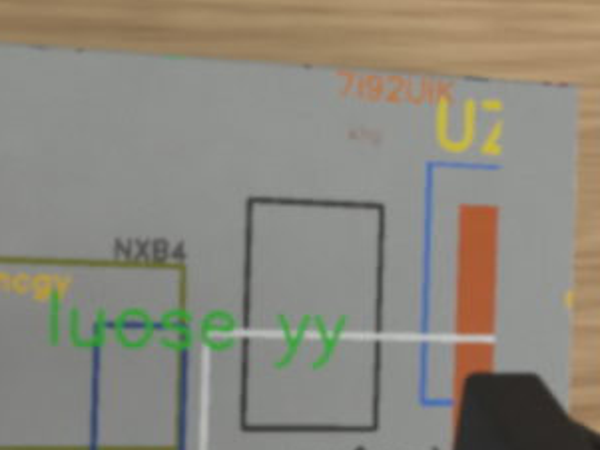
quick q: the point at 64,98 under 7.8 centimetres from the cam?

no

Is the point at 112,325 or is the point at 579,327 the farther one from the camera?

the point at 579,327

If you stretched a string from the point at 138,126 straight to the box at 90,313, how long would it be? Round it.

3 centimetres

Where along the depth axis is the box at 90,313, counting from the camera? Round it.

12 centimetres

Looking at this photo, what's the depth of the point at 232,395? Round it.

12 centimetres

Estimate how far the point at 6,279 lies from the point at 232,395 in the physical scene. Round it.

4 centimetres

